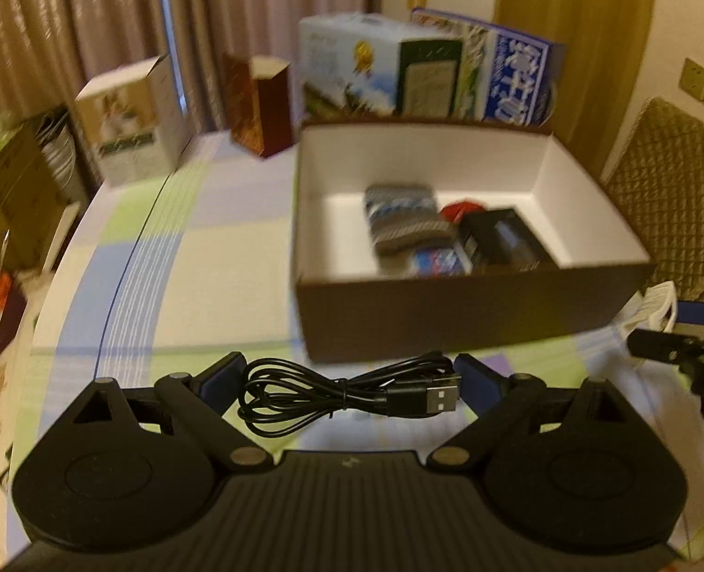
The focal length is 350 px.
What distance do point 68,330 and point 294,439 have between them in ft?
1.004

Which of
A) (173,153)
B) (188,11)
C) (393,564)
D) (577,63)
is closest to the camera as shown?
(393,564)

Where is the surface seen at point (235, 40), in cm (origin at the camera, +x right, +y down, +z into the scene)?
(-44.8, -93.9, 102.4)

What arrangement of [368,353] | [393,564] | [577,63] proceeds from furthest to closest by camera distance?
[577,63], [368,353], [393,564]

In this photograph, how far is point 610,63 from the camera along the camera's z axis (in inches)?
20.87

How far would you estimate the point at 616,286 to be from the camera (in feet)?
0.831

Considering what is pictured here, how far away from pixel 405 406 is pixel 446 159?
1.215 ft

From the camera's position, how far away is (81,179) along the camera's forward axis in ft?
3.748

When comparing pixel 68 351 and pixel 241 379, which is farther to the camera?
pixel 68 351

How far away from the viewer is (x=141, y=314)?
334mm

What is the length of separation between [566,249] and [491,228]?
139 millimetres

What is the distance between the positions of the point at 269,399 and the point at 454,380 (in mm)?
76

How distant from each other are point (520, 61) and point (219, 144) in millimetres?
534

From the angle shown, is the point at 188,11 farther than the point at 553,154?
Yes

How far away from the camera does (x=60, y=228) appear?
902 mm

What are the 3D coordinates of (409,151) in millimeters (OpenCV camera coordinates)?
(72, -167, 406)

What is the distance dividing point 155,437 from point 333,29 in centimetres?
55.9

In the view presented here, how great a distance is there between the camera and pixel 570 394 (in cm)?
8.2

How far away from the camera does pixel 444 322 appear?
263 mm

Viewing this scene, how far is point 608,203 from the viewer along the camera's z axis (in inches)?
11.87

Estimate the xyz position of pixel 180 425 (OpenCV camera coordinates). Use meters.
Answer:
(-0.041, 0.033, 0.070)

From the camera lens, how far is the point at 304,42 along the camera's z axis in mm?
502

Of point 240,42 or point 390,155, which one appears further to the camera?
point 240,42
